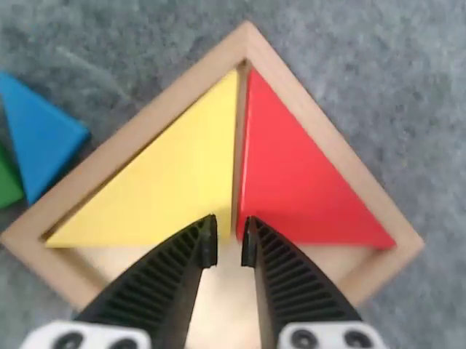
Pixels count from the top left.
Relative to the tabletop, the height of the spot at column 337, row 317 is 0.06 m.
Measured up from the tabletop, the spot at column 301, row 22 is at 0.00 m.
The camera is 0.14 m above the tabletop.
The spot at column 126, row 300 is 0.05 m above the tabletop.
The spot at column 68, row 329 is 0.06 m above the tabletop.
